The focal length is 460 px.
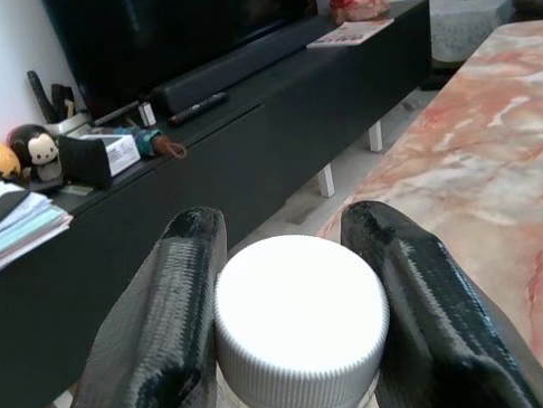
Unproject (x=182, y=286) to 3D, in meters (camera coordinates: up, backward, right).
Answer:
(-0.012, -0.065, -0.013)

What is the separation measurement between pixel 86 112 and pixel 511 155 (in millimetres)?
1050

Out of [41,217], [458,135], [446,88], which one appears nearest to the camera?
[458,135]

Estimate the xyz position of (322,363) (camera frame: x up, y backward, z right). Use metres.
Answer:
(-0.022, -0.065, 0.007)

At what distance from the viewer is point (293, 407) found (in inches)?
2.67

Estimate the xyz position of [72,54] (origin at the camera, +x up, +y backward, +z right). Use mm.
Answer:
(354, -1024, -471)

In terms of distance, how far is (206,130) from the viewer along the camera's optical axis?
105.2cm

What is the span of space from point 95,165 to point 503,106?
0.730 metres

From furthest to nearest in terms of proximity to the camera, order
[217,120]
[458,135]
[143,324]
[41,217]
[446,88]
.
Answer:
[217,120] > [41,217] > [446,88] > [458,135] > [143,324]

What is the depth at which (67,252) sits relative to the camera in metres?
0.845

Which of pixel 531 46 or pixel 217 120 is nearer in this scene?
pixel 531 46

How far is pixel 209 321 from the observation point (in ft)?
0.216

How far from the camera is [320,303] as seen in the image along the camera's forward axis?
2.83 inches

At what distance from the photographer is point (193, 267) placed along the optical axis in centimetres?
6.8

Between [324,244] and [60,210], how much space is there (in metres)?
0.817

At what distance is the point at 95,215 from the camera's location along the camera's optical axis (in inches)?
34.24

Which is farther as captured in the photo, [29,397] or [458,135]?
[29,397]

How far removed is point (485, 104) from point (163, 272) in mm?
495

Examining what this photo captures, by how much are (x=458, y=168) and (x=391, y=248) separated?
1.128 ft

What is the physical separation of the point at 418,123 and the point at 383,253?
0.435m

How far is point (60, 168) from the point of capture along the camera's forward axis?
1016 millimetres

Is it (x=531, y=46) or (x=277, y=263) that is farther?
(x=531, y=46)

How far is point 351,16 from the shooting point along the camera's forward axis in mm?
1661
